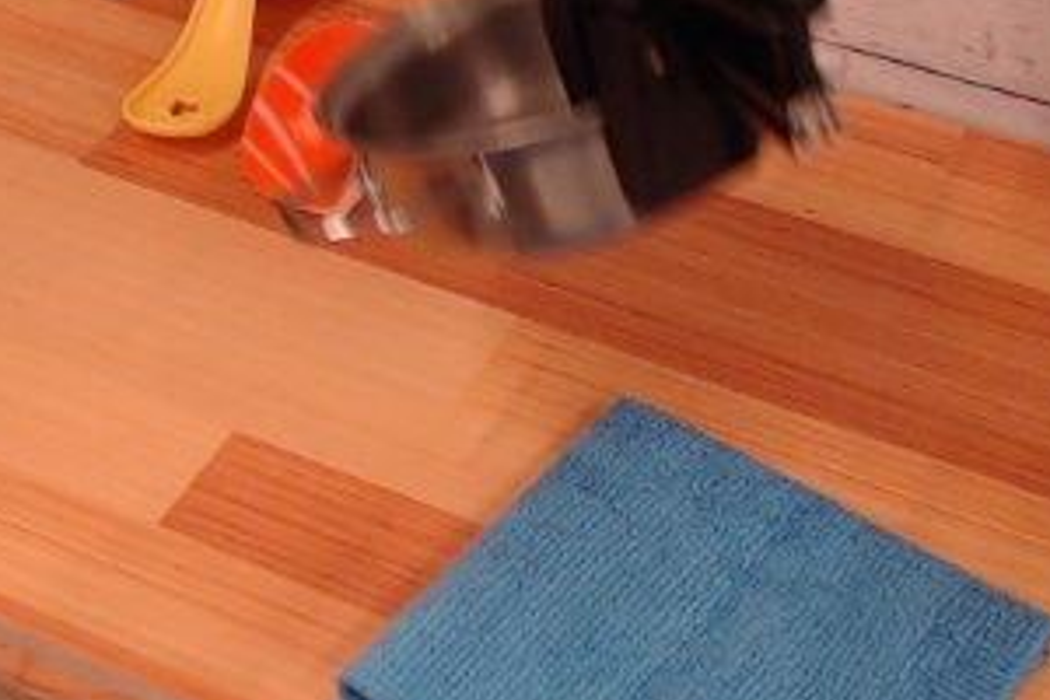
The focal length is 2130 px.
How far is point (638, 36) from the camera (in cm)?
36.9
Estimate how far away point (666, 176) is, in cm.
39.9
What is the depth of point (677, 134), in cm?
38.8
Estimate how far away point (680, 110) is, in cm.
38.3
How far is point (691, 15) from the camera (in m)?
0.370
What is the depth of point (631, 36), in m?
0.371
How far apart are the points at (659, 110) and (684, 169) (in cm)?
2.7
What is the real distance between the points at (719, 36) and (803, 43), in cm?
2.4
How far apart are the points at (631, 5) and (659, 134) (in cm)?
2.7
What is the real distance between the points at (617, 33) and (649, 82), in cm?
1.0
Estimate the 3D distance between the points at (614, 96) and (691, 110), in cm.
2.0
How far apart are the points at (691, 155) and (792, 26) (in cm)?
6.8
